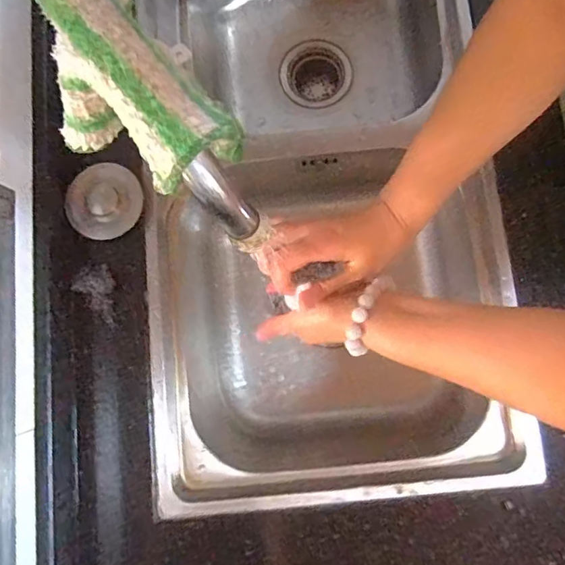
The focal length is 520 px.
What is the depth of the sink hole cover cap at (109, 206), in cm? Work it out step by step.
Opposite edges: (64, 201), (144, 201)
Actual span ~ 8.9 cm
Span in the image = 144 - 64 = 80 px
Distance from the camera = focal length * actual span / span in the image = 520 * 8.9 / 80 = 57.9 cm
